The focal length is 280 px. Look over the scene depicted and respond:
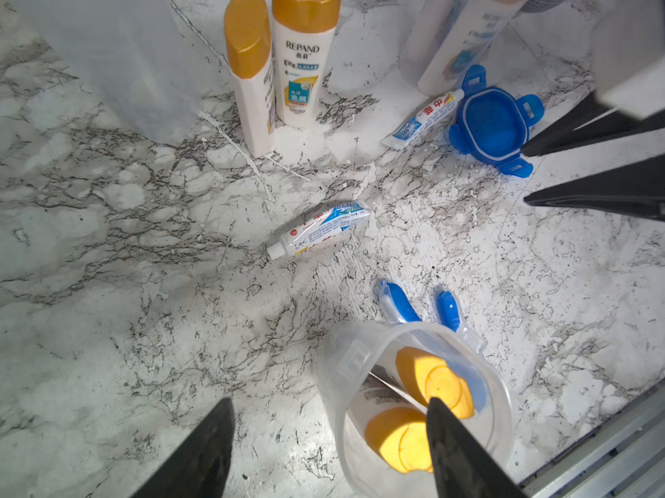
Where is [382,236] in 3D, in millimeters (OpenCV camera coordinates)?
(48, -11, 271)

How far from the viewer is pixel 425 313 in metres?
0.27

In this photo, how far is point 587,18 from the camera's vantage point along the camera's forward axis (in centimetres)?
37.7

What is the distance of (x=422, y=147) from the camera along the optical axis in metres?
0.30

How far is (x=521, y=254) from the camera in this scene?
0.30m

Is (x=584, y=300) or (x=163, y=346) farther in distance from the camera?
(x=584, y=300)

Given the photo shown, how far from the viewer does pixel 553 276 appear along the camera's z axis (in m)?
0.30

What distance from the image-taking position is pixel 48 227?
0.695ft

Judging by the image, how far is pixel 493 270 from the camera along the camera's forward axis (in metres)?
0.29

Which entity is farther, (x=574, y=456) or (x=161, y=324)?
(x=574, y=456)

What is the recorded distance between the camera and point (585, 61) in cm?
36.4

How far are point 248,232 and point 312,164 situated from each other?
0.09 m

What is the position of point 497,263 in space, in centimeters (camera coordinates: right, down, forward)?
(16.9, 1.4, 29.3)

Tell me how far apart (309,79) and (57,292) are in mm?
246

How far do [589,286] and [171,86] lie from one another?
44.0 cm

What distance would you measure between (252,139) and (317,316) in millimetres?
151

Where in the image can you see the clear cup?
[348,358]
